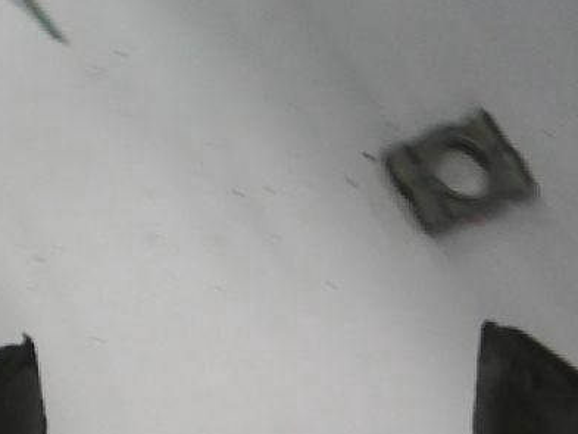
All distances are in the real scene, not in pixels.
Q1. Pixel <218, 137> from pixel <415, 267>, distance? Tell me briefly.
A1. roughly 0.104 m

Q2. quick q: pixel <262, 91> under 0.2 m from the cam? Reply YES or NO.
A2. NO

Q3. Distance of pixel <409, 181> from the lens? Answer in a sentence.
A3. I'd estimate 0.314 m.

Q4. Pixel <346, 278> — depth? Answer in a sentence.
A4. It's roughly 0.312 m from the lens.

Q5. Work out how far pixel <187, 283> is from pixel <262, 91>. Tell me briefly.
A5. roughly 0.096 m

